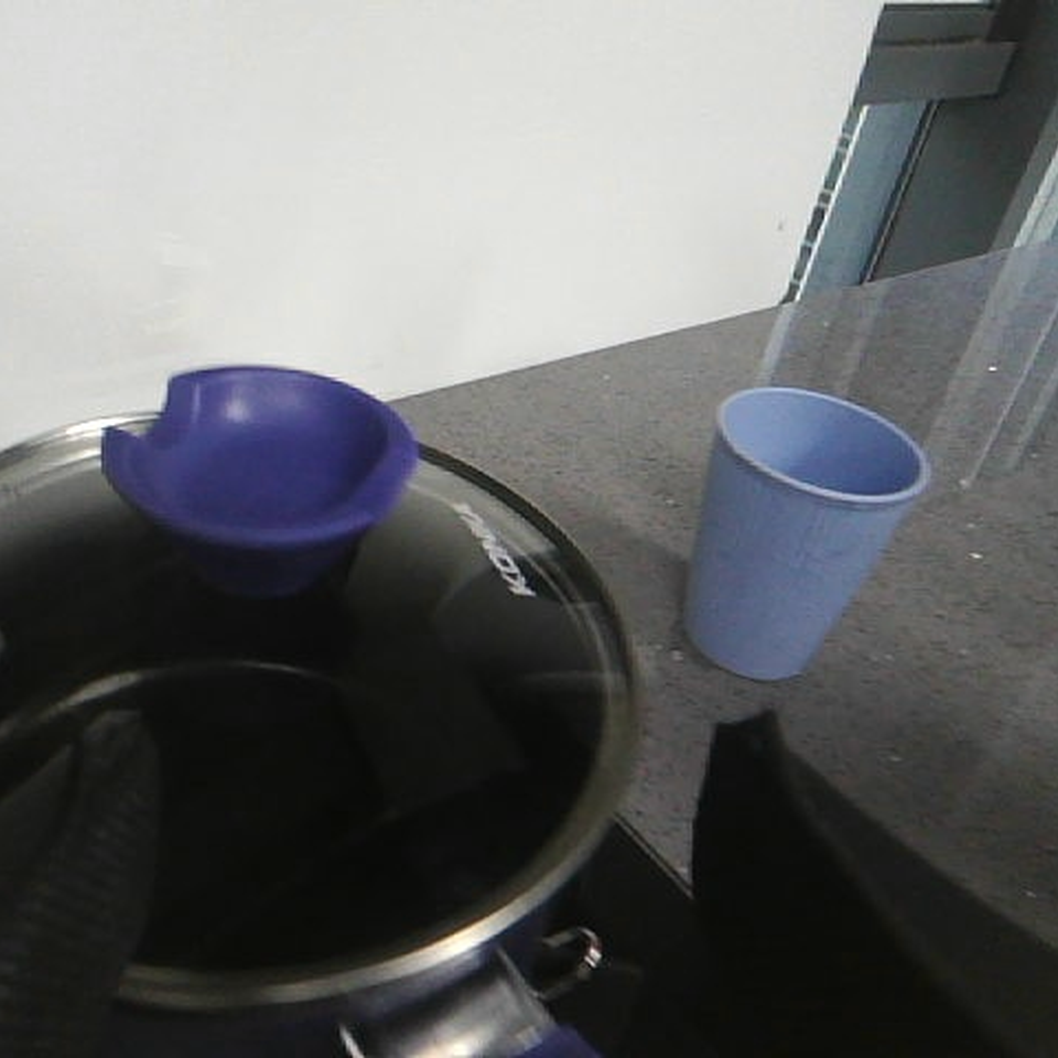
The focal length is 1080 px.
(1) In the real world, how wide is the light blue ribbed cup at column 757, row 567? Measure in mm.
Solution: around 71 millimetres
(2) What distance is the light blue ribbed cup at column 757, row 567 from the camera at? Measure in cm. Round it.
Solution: around 43 centimetres
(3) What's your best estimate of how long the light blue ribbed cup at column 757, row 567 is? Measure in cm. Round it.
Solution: around 12 centimetres
